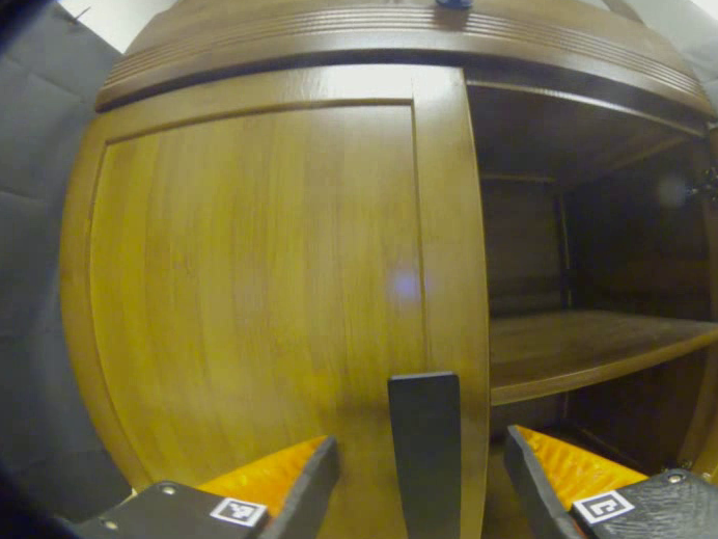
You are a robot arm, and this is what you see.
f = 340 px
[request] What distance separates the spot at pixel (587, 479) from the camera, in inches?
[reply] Maybe 2.7 inches.
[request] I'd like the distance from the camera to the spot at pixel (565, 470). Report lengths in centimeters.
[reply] I'd estimate 7.7 centimeters.
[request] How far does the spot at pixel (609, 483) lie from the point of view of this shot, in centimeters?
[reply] 6.0 centimeters, roughly.
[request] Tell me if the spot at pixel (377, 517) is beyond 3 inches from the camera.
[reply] yes
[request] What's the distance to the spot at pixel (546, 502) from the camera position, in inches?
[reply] That's 2.5 inches.
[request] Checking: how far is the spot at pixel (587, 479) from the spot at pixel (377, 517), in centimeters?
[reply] Roughly 13.9 centimeters.
